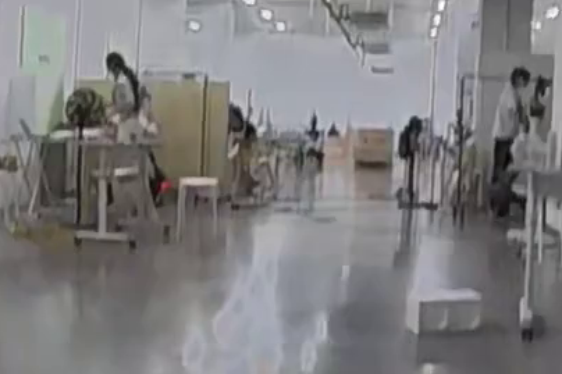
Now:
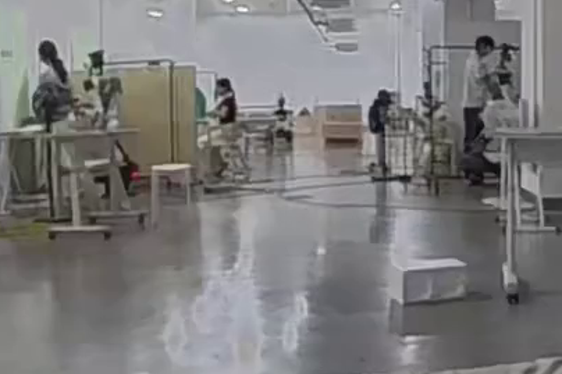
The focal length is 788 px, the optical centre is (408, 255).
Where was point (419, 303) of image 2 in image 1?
[435, 333]
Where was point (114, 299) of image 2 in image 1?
[135, 308]
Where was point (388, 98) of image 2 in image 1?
[420, 124]
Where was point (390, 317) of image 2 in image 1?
[404, 346]
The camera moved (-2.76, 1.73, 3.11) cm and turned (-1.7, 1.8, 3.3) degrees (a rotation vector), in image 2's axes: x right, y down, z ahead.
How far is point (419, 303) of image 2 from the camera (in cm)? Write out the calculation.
Same point in image 1: (435, 333)
Lens distortion: small
With the camera's turn undone = (435, 333) rotated by (1.7, -1.8, -3.3) degrees = (414, 308)
Disparity in x = 414 − 419 = -5 px, too small to triangulate
Depth by eye ≈ 340.2 cm
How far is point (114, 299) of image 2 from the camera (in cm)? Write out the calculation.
Same point in image 1: (135, 308)
Lens distortion: too large to triangulate
Depth by eye ≈ 369.2 cm
